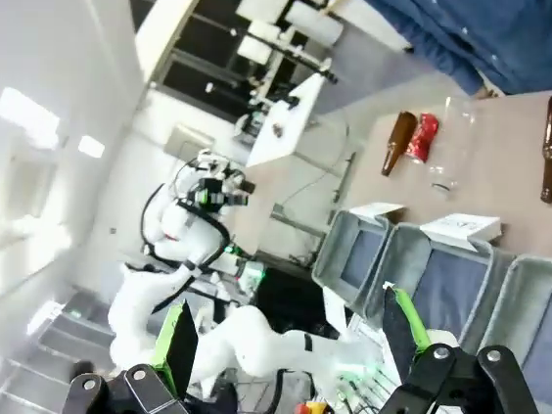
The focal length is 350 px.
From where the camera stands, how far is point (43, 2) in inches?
71.57

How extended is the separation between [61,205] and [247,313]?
3.449m

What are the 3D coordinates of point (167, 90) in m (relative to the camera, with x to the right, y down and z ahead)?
(-1.696, -1.845, 5.252)

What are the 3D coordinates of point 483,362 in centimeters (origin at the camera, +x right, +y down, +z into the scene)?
(6.1, 4.5, 8.5)

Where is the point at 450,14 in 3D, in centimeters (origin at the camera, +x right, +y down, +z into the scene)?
(33.3, -37.2, 55.6)

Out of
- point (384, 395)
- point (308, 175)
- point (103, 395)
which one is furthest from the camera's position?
point (308, 175)

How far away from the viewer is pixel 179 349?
0.399 ft

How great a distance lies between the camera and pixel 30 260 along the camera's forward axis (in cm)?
295.6

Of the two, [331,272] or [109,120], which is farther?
[109,120]

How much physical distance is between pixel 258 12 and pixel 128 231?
3.954 m

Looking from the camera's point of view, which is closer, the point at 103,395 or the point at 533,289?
the point at 103,395

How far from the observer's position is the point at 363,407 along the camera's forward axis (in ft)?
2.829

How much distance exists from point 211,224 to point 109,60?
11.391ft

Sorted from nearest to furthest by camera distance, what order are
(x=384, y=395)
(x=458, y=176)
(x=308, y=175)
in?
(x=458, y=176) < (x=384, y=395) < (x=308, y=175)

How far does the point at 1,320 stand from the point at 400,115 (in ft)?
11.737

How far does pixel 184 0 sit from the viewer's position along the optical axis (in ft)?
14.826

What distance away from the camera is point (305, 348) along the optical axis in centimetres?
93.5

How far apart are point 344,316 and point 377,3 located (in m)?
0.728

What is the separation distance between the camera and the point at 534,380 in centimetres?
37.7

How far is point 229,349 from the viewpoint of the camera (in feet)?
3.055

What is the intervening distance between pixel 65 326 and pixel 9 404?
73.36 inches

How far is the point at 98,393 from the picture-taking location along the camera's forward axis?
84mm

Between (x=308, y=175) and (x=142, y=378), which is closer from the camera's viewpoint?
(x=142, y=378)
